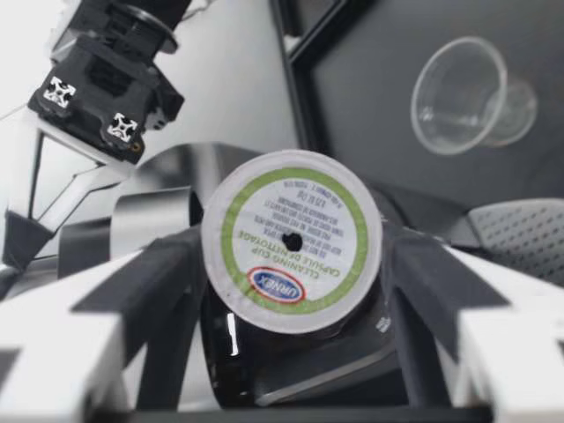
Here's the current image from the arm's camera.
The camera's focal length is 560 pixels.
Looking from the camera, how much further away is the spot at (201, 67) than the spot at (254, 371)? 61.6 centimeters
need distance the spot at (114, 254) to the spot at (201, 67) 69.2 centimeters
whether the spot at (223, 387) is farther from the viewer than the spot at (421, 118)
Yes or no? no
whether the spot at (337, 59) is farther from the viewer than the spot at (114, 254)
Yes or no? yes
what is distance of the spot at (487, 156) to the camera 50.6 centimeters
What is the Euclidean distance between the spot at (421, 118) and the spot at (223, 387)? 31.3 centimeters
